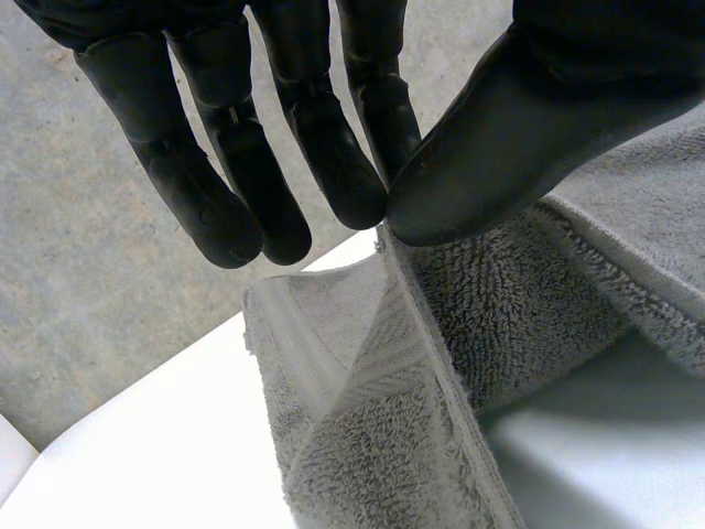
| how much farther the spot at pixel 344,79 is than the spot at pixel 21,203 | 115 millimeters |
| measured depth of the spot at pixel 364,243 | 625 millimeters |
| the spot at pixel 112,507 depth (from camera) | 334 millimeters |
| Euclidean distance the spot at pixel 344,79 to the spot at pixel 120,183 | 356 millimeters |
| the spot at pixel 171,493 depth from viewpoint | 310 millimeters |
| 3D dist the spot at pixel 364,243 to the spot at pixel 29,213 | 439 millimeters |
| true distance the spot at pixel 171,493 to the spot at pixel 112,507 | 66 millimeters |
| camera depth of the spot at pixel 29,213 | 549 millimeters |
